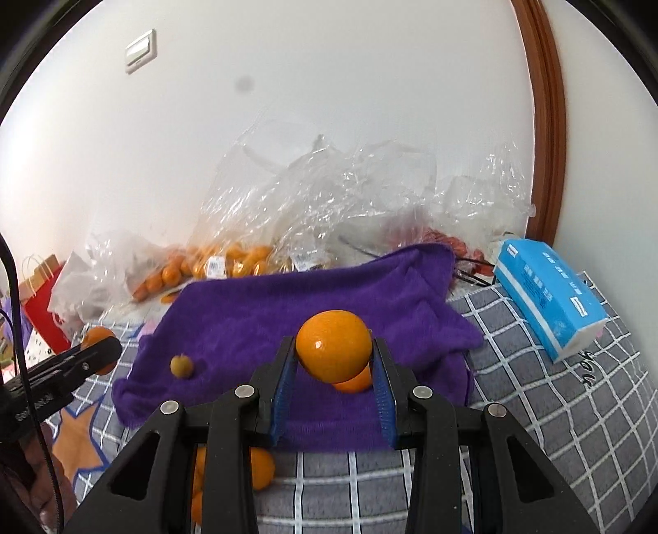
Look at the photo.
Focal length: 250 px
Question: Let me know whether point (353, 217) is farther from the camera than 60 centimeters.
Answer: Nope

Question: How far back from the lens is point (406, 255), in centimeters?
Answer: 31.9 centimeters

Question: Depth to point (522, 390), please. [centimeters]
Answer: 16.6 centimeters

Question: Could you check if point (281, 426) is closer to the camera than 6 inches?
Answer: Yep

